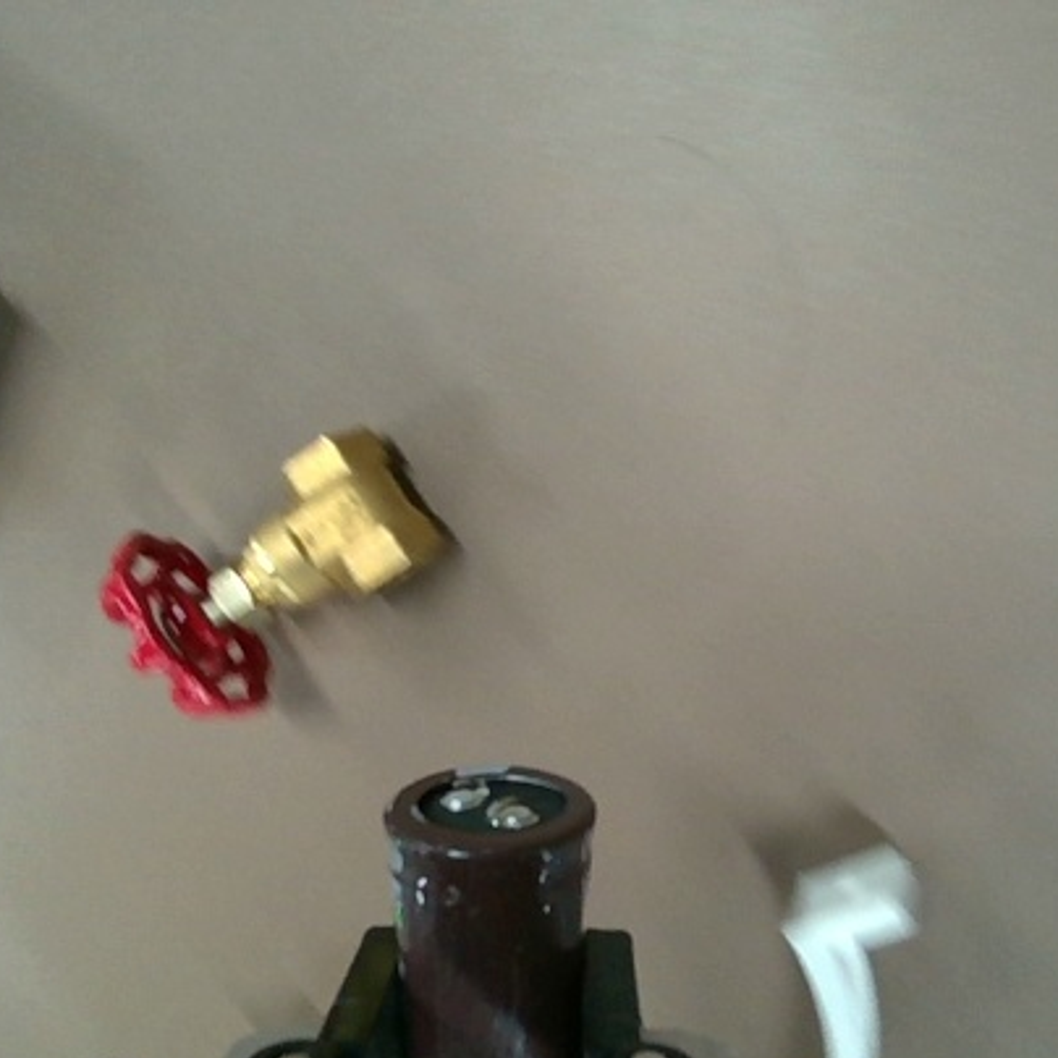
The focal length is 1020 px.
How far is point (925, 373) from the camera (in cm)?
21.0
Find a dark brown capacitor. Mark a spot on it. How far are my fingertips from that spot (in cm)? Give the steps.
Where the fingertips would meet: pixel (494, 1023), depth: about 16.4 cm
Dark brown capacitor: pixel (488, 839), depth: about 13.2 cm
Ahead = object depth - fingertip depth = 13.2 - 16.4 = -3.2 cm
Right of the fingertips: about 0.1 cm
Down from the fingertips: about -3.6 cm
Total distance = sqrt(ahead^2 + right^2 + down^2) = sqrt((-3.2)^2 + 0.1^2 + (-3.6)^2) = 4.8 cm
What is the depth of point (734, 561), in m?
0.23
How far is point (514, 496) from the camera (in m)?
0.24
